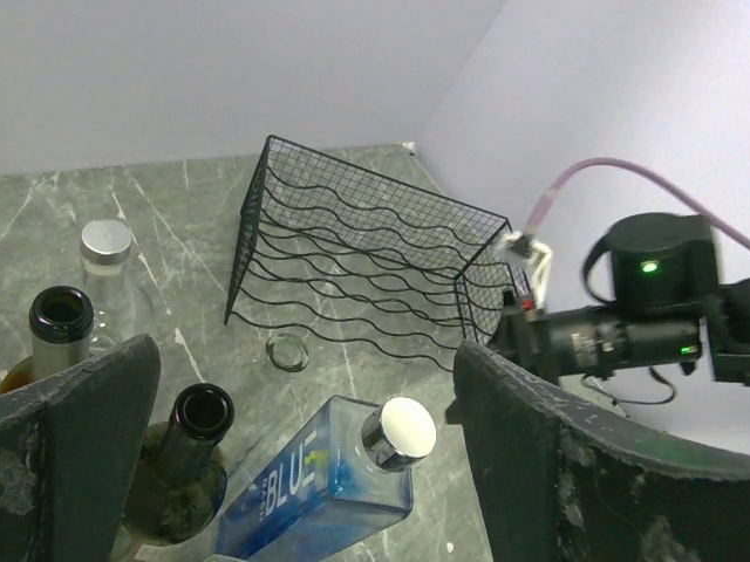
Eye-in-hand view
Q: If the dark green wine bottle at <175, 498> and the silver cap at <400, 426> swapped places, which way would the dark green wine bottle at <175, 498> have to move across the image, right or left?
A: right
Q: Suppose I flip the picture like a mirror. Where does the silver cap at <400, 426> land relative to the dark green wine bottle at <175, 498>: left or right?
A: left
